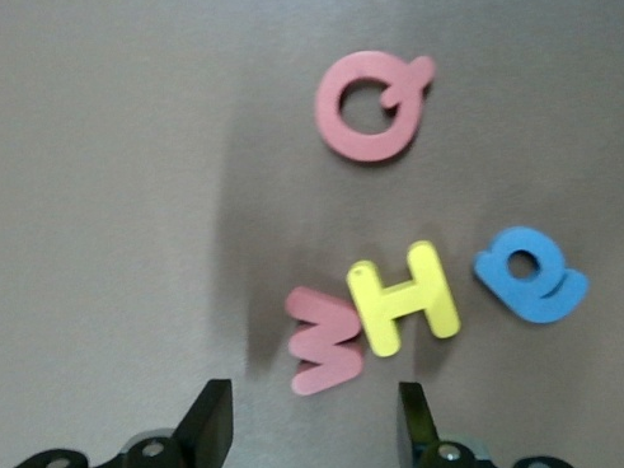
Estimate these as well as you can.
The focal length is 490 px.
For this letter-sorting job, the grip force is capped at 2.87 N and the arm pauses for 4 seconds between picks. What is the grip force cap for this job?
2.87 N
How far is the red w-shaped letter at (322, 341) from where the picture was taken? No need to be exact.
6 in
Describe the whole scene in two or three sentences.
Four colourful letter shapes lie on a plain grey surface: a pink Q, a pink W-like letter, a yellow H and a rounded blue one. The Q sits apart near the top, while the other three are lower down. Two black gripper fingers reach in from the bottom edge.
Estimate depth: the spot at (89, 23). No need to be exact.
6 in
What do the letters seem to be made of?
Foam, by the look of them
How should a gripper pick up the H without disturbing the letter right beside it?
Grip it gently by the leg farthest from the neighbouring letter and lift it straight up.
